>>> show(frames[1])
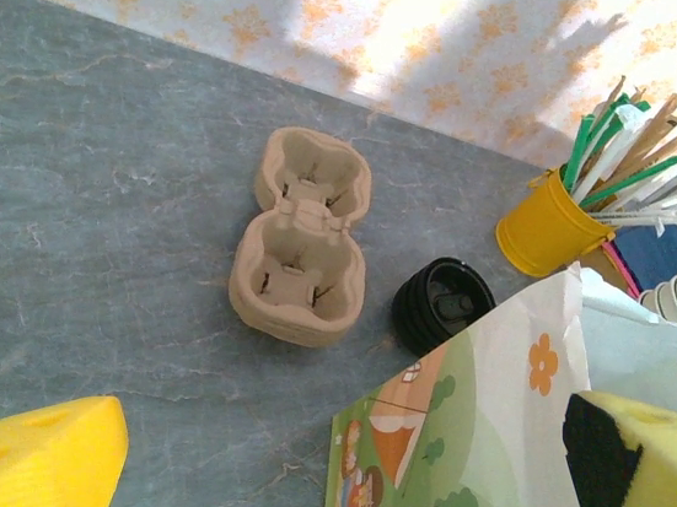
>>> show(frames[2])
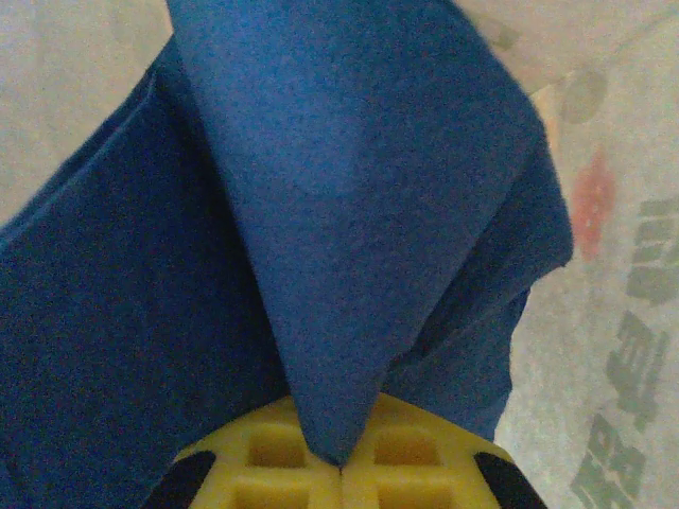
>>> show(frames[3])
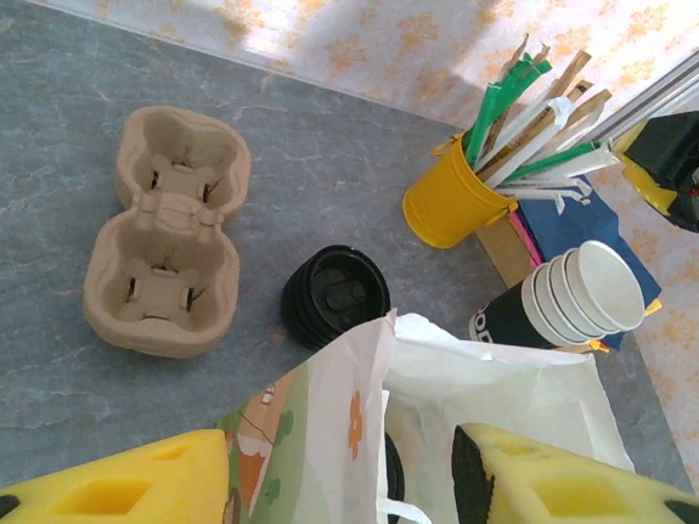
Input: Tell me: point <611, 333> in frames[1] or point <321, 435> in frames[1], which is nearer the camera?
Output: Point <611, 333> in frames[1].
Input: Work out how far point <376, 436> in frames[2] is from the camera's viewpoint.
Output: 70 mm.
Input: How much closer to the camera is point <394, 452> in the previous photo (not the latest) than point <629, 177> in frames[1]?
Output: 474 mm.
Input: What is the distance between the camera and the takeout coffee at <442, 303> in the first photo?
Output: 456 mm.
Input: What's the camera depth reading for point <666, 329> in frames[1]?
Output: 235 mm.
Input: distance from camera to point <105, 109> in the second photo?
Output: 285 mm.
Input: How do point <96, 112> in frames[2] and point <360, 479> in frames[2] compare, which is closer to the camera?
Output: Point <360, 479> in frames[2].
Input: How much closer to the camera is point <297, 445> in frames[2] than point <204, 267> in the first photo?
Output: 360 mm.
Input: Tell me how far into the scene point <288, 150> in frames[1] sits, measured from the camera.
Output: 470 mm.
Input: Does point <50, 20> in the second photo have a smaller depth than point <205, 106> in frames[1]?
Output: Yes.
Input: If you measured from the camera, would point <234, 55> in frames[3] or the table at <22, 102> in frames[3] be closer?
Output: The table at <22, 102> in frames[3].
